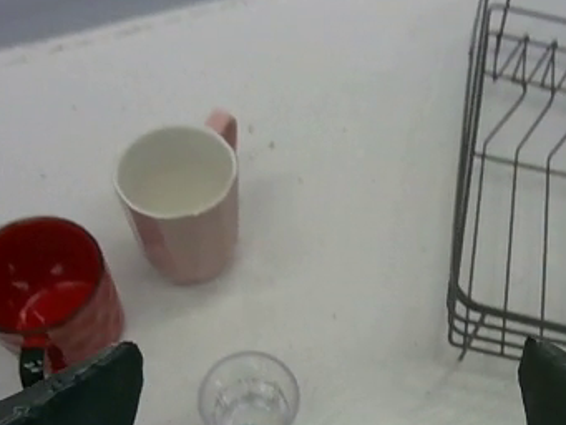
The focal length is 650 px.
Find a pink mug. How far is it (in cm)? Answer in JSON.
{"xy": [178, 173], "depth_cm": 46.8}
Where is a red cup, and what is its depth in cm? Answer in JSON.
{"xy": [39, 288], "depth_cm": 48.0}
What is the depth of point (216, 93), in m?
0.619
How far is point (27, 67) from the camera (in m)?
0.611
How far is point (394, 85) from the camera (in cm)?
64.8
